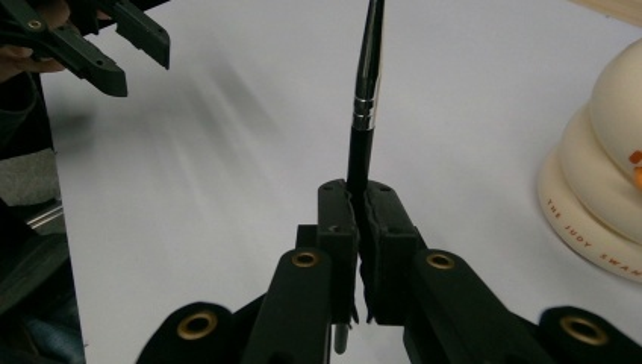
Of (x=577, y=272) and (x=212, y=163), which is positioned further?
(x=212, y=163)

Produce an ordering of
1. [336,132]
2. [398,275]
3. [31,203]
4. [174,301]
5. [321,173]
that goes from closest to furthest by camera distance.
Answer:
[398,275], [174,301], [321,173], [336,132], [31,203]

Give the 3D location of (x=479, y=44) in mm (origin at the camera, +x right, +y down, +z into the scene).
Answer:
(148, -128, 303)

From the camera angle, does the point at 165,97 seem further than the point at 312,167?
Yes

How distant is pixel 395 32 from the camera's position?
33.6 centimetres

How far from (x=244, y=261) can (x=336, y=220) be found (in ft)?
0.525

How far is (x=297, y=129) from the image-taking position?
0.285 m

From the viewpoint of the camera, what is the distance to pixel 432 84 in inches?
11.26

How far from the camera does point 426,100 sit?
27.7 centimetres

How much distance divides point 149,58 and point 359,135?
1.294 ft

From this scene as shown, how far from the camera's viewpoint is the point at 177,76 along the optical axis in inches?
14.16

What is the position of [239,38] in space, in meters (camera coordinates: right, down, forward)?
(-0.092, -0.167, 0.380)

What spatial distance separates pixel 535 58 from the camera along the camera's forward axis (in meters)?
0.281

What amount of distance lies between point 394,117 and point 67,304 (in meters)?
0.356

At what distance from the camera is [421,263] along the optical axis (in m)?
0.069

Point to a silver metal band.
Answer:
(364, 112)

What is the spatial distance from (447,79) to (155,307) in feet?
0.948

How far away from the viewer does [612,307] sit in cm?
17.3
